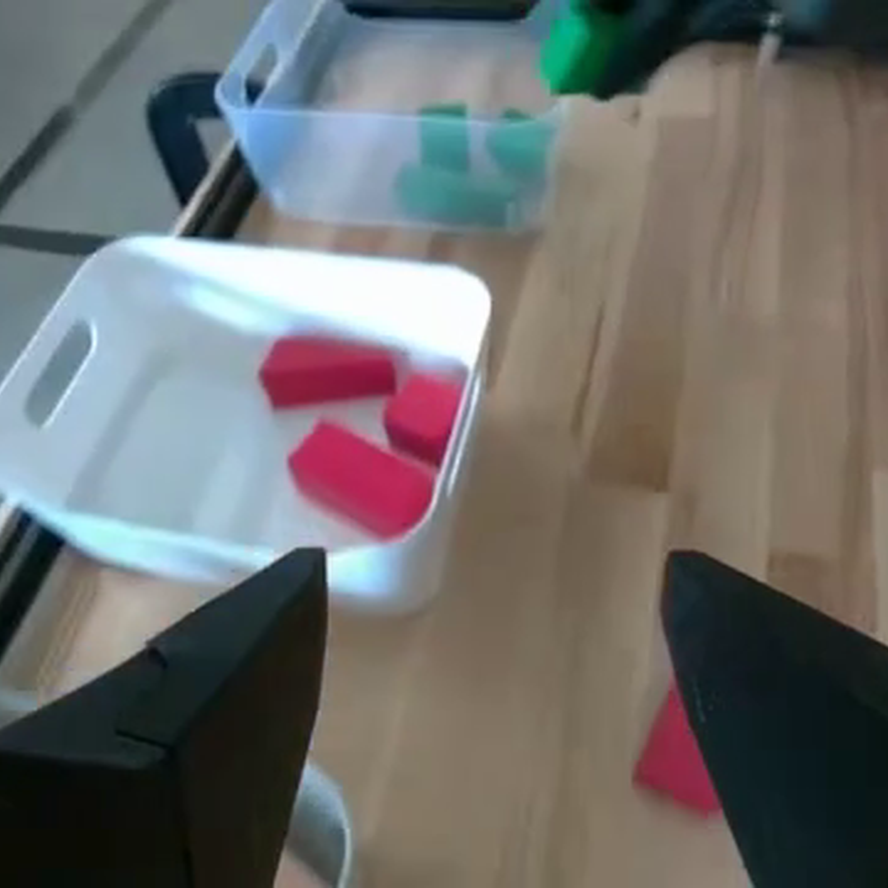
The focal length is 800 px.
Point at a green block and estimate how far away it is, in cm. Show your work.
Position in the image: (445, 198)
Opposite edges: (396, 188), (520, 212)
Span in pixels = √((520 − 396)² + (212 − 188)²) = 126 px
True span ≈ 7.3 cm
Distance from the camera = focal length × true span ÷ span in pixels = 800 × 7.3 ÷ 126 = 46.3 cm
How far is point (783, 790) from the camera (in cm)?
7.9
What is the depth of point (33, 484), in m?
0.348
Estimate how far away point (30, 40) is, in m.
2.583
